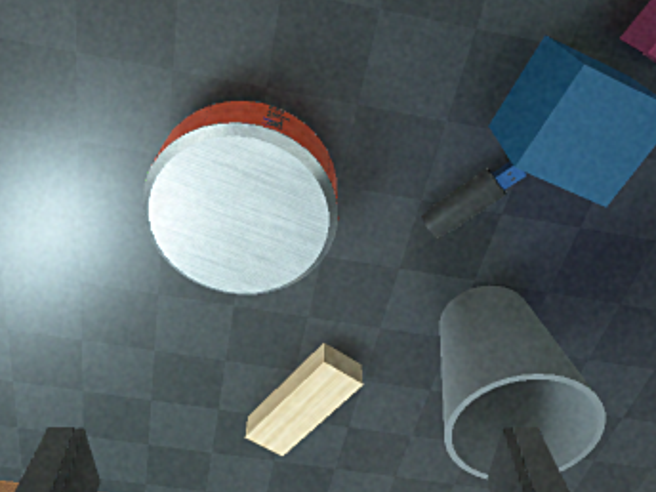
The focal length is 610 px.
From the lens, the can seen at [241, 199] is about 10.0 in away.
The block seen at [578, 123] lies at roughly 9.0 in from the camera.
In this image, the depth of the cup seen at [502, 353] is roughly 10.6 in.
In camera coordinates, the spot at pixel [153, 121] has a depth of 10.7 in.
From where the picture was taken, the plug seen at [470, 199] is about 11.1 in away.
